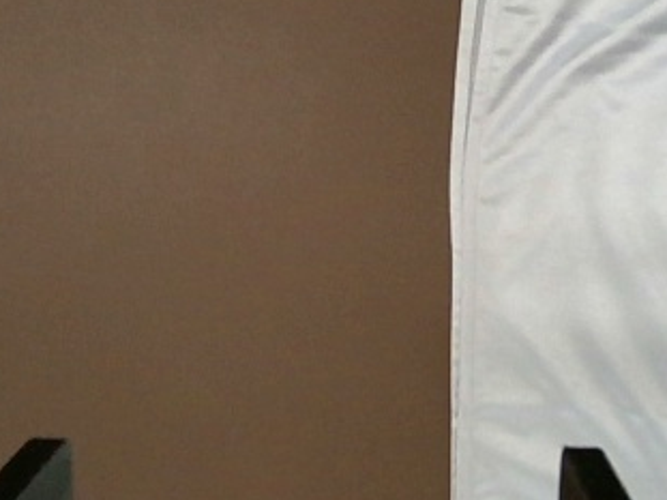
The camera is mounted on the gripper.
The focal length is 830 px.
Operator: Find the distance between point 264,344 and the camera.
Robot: 64.2 centimetres
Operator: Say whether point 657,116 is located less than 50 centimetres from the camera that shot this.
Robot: No
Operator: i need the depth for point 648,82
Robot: 59.7 centimetres
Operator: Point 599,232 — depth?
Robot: 61.3 centimetres
